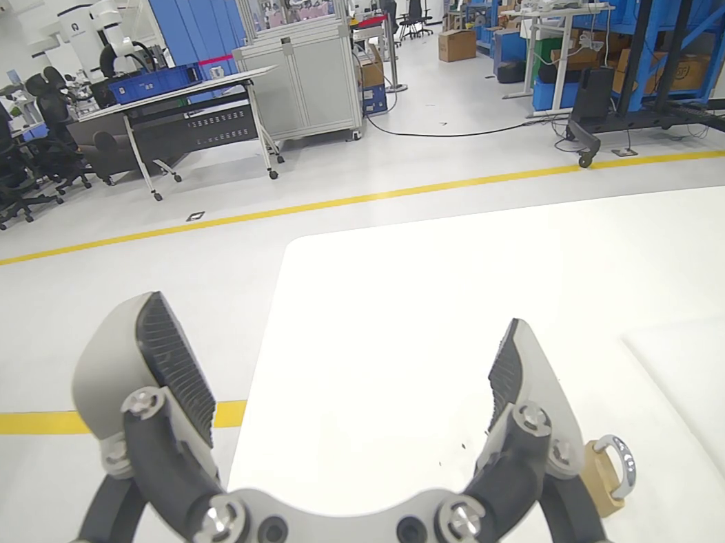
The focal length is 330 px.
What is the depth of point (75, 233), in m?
2.71
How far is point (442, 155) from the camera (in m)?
2.50
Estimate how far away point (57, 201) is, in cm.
343.3
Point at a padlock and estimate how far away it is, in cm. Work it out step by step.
Position in the image: (608, 491)
Edges: (594, 441), (624, 503)
Size in pixels = √((624 - 594)² + (503 - 441)²) = 69 px
Real size ≈ 4.5 cm
Distance = focal length × real size / size in pixels = 330 × 4.5 / 69 = 21.5 cm
